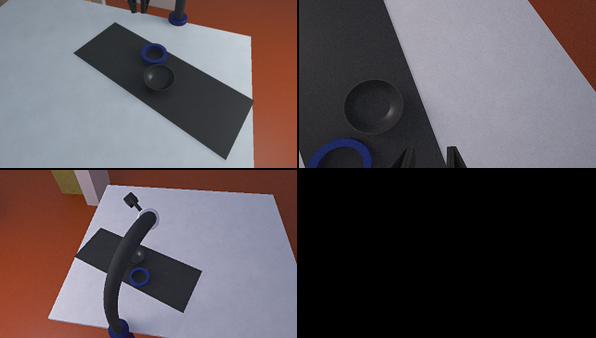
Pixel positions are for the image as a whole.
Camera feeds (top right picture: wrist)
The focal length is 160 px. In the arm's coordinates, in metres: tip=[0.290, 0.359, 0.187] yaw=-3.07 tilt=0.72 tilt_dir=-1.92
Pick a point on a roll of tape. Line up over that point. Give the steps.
Roll of tape: pixel (342, 142)
Where the gripper would land if it went straight down: (400, 126)
Error right in the picture: about -0.105 m
Error up in the picture: about -0.030 m
Picture right, in the arm's axes = (cos(yaw), sin(yaw)) = (cos(-3.07), sin(-3.07)) = (-0.997, -0.072)
Picture up, in the arm's axes = (-sin(yaw), cos(yaw)) = (0.072, -0.997)
Move = error right * picture right + error up * picture up = -0.105 * (-0.997, -0.072) + (-0.030) * (0.072, -0.997) = (0.103, 0.037) m
Target = tip + move = (0.290, 0.359) + (0.103, 0.037) = (0.393, 0.396) m
Length of the move = sqrt(0.103^2 + 0.037^2) = 0.109 m
Lined up before the move (within 0.02 m)? 0.109 >= 0.02, so no
